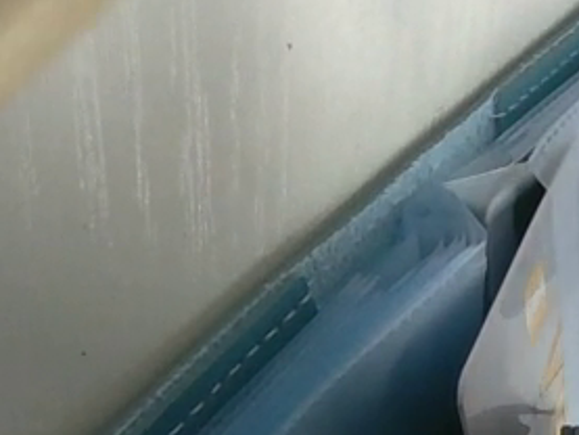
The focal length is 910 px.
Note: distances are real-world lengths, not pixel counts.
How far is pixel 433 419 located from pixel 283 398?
29 mm

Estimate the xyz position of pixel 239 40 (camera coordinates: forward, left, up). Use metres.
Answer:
(0.094, 0.004, 0.017)

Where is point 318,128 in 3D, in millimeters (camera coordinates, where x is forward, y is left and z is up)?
(105, -4, 10)

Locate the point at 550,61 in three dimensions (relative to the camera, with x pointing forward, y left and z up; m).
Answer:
(0.135, -0.039, 0.024)

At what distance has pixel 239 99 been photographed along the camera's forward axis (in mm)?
95

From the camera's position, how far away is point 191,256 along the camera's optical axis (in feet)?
0.312

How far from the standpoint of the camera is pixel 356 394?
4.06 inches

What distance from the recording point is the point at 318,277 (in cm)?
10.6

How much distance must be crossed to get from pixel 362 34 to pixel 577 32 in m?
0.050

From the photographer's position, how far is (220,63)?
0.092 m

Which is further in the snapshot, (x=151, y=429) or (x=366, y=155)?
(x=366, y=155)

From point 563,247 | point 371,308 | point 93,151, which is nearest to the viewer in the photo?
point 93,151

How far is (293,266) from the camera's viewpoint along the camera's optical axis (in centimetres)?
10.4

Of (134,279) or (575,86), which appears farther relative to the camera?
(575,86)

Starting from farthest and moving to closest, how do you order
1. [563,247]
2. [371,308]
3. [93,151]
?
[563,247], [371,308], [93,151]

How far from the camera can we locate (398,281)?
0.110 metres

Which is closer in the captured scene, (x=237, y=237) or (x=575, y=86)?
(x=237, y=237)

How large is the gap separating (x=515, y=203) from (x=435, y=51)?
0.88 inches

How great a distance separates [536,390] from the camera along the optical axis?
13.5 centimetres

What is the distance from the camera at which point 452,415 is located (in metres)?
0.121

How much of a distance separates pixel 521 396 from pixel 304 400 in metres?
0.046

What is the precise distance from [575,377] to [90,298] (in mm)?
94
